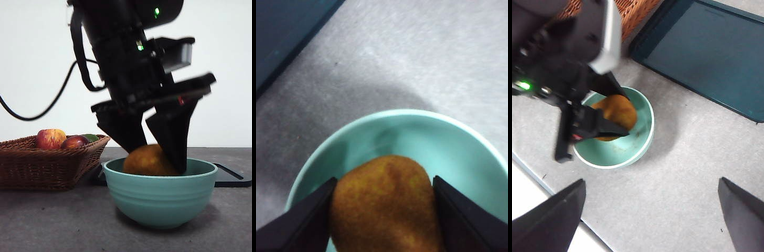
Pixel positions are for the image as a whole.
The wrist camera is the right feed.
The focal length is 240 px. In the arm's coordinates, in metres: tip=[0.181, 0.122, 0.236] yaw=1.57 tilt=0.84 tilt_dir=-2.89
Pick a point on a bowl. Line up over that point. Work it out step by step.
Bowl: pixel (643, 134)
Where the gripper would land: (695, 219)
Error right in the image ≈ -0.066 m
Error up in the image ≈ 0.118 m
Image right, in the arm's axes = (cos(yaw), sin(yaw)) = (cos(1.57), sin(1.57)) = (0.001, 1.000)
Image up, in the arm's axes = (-sin(yaw), cos(yaw)) = (-1.000, 0.001)
Move = error right × image right + error up × image up = -0.066 × (0.001, 1.000) + 0.118 × (-1.000, 0.001) = (-0.118, -0.066) m
New position = tip + move = (0.181, 0.122) + (-0.118, -0.066) = (0.063, 0.056) m
Distance to move = √((-0.118)² + (-0.066)²) = 0.135 m
Already lined up (within 0.02 m)? 0.135 ≥ 0.02, so no
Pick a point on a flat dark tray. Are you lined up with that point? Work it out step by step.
Flat dark tray: pixel (728, 53)
Where the gripper would land: (695, 219)
Error right in the image ≈ 0.070 m
Error up in the image ≈ 0.247 m
Image right, in the arm's axes = (cos(yaw), sin(yaw)) = (cos(1.57), sin(1.57)) = (0.001, 1.000)
Image up, in the arm's axes = (-sin(yaw), cos(yaw)) = (-1.000, 0.001)
Move = error right × image right + error up × image up = 0.070 × (0.001, 1.000) + 0.247 × (-1.000, 0.001) = (-0.247, 0.070) m
New position = tip + move = (0.181, 0.122) + (-0.247, 0.070) = (-0.066, 0.192) m
Distance to move = √((-0.247)² + 0.070²) = 0.257 m
Lined up (within 0.02 m)? 0.257 ≥ 0.02, so no
